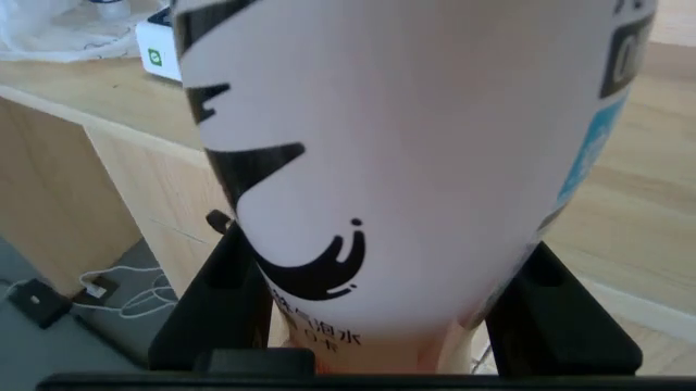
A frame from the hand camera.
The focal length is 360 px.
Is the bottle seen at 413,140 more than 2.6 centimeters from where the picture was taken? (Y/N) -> Y.
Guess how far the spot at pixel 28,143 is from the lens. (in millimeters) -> About 957 millimeters.
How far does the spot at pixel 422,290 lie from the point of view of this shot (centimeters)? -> About 6.6 centimeters.
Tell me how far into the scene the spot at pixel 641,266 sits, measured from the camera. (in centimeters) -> About 23.7 centimeters.
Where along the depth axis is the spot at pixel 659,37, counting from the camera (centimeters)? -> About 48.9 centimeters.
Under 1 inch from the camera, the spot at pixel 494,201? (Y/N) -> N.
